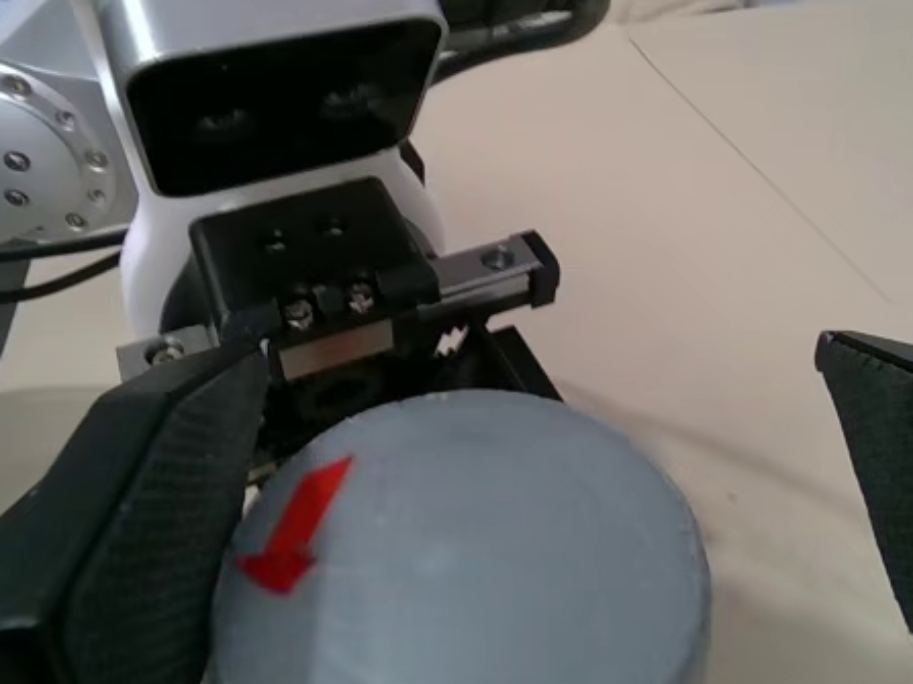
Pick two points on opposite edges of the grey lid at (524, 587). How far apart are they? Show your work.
Actual size ≈ 4.8 cm
Edges: (219, 587), (707, 587)
Size in the image = 707 − 219 = 488 px
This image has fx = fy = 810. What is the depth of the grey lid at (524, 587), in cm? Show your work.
Depth = focal length × actual size / size in the image = 810 × 4.8 / 488 = 8.0 cm
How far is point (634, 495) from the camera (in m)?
0.086
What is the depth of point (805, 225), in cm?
41.7
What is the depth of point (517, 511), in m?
0.084
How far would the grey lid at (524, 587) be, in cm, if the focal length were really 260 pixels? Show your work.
Depth = focal length × actual size / size in the image = 260 × 4.8 / 488 = 2.6 cm
